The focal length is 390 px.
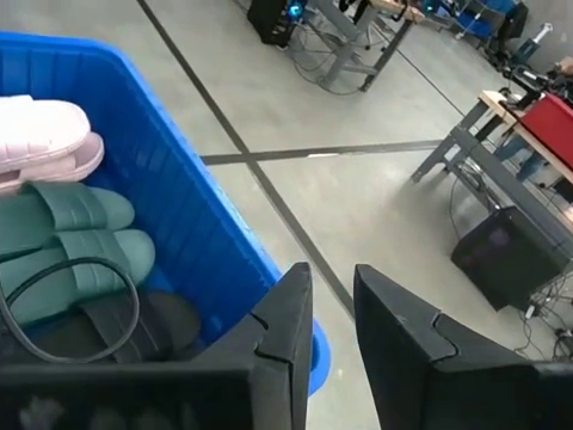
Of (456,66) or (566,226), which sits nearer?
(566,226)

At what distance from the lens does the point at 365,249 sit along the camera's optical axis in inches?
87.68

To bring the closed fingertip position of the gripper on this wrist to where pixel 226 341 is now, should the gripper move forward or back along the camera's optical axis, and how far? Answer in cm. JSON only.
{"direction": "back", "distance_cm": 4.2}

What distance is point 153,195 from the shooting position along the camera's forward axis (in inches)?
21.90

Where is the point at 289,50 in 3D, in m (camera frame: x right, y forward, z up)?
(0.031, 3.515, 1.493)

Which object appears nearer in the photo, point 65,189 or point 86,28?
point 65,189

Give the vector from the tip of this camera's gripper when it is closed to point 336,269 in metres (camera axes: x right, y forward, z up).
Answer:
(0.244, 1.904, -0.264)

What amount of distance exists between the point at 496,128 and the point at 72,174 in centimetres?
284.5

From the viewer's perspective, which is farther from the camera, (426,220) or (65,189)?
(426,220)

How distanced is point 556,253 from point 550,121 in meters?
0.779

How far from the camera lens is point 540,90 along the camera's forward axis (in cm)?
247.0

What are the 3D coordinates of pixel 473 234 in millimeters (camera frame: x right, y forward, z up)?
(1198, 2426, -126)

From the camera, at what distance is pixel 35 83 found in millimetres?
541

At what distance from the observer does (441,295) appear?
7.377 ft

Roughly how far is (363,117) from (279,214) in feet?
5.376

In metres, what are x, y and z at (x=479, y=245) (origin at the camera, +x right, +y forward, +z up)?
(1.229, 2.409, -0.194)

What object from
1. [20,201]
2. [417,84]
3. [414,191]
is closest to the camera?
[20,201]

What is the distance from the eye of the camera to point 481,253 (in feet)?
7.897

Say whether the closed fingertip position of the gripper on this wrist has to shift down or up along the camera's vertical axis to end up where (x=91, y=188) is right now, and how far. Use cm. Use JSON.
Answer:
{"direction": "up", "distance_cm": 5.8}

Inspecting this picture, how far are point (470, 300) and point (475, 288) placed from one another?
0.504 ft

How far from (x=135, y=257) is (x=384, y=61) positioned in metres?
3.467

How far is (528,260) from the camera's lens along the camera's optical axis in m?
2.236

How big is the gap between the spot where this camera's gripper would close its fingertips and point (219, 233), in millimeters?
377

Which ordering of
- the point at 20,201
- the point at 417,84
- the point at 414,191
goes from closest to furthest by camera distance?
1. the point at 20,201
2. the point at 414,191
3. the point at 417,84

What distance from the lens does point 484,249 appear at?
2.388 metres

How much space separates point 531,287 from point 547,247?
0.262 metres

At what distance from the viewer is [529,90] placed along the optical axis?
2515 millimetres
